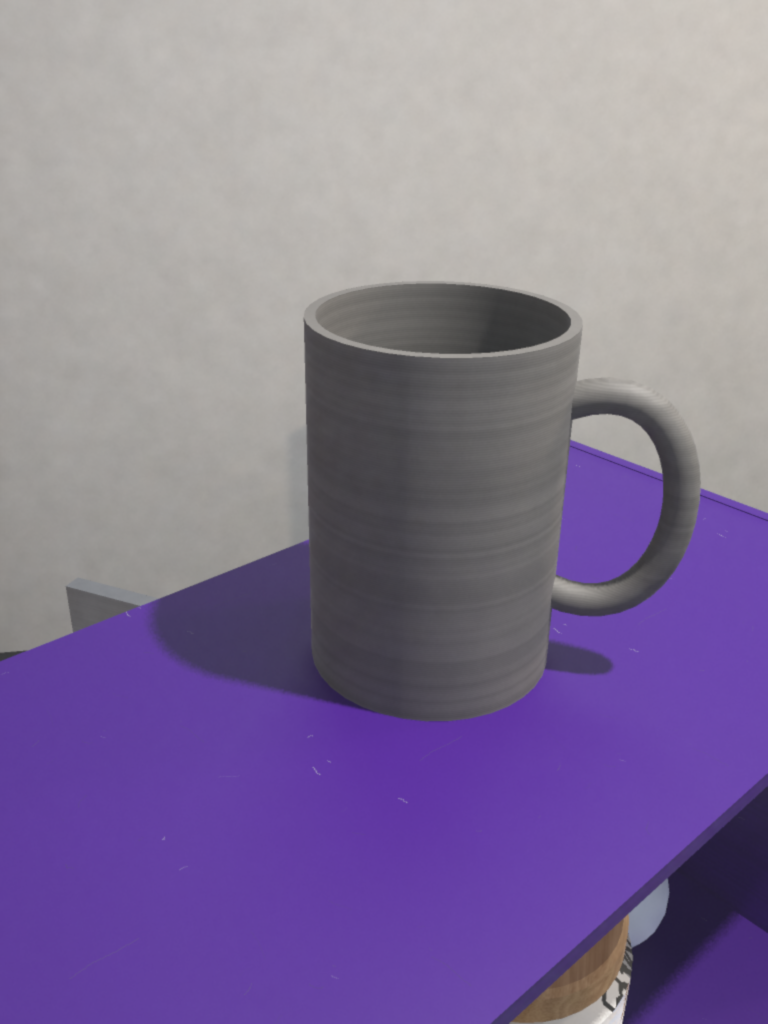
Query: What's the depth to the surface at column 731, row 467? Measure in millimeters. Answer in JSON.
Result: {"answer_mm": 2695}
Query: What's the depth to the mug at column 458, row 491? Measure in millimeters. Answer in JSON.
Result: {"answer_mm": 245}
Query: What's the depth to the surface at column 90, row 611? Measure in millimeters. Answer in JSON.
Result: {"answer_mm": 1041}
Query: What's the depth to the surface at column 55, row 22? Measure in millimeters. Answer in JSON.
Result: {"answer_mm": 1950}
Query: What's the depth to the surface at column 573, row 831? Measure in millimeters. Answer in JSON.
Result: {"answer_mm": 241}
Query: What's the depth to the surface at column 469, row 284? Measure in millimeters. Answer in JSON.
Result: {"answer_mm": 292}
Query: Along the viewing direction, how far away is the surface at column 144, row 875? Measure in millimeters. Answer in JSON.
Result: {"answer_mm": 227}
